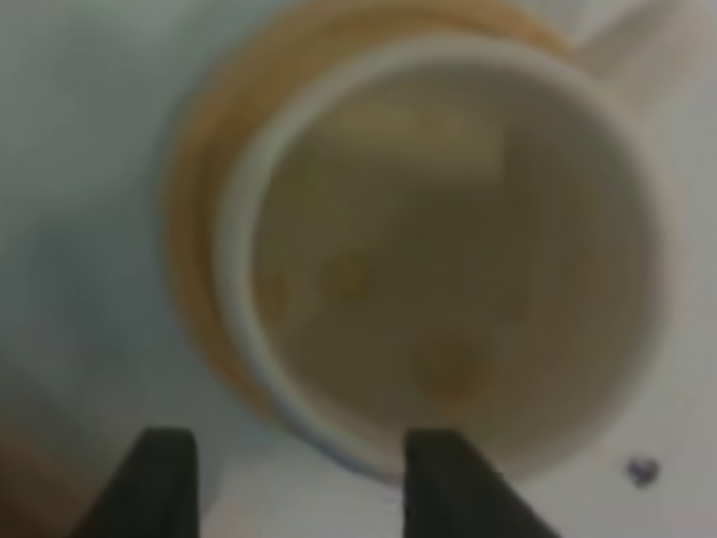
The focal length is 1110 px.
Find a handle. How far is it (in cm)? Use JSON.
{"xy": [644, 53], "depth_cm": 17.4}
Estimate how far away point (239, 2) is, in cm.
17.1
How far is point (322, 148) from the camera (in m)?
0.17
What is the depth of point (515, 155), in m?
0.17
